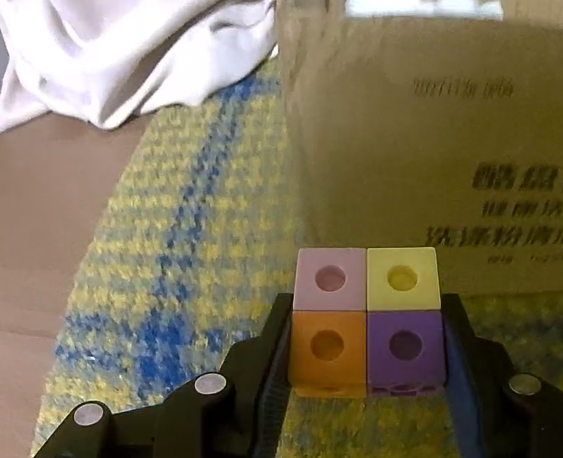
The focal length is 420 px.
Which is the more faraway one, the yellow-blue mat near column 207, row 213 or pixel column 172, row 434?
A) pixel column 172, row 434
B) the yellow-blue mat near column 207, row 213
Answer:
B
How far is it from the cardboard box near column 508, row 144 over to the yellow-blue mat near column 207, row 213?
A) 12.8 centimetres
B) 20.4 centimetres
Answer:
B
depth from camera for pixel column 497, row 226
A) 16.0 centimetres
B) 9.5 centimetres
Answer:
A
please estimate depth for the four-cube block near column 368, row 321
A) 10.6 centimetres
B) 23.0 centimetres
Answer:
A
